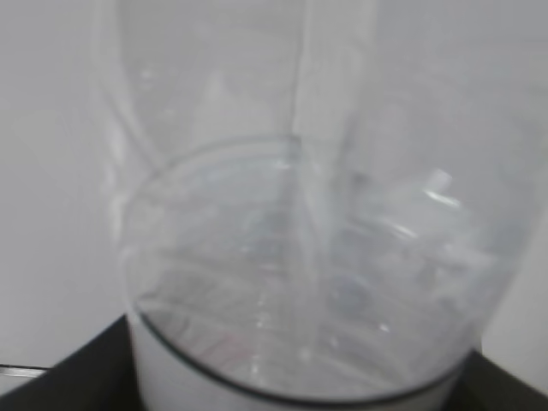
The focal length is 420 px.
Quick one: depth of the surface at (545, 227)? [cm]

~30.3 centimeters.

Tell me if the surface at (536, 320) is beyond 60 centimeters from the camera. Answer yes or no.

No.

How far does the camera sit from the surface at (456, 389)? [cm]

~7.1 centimeters.

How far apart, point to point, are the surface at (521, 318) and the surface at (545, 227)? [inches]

~3.0 inches.

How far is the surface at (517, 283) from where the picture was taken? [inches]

~10.7 inches.

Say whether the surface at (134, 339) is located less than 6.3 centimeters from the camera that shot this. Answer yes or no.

No.

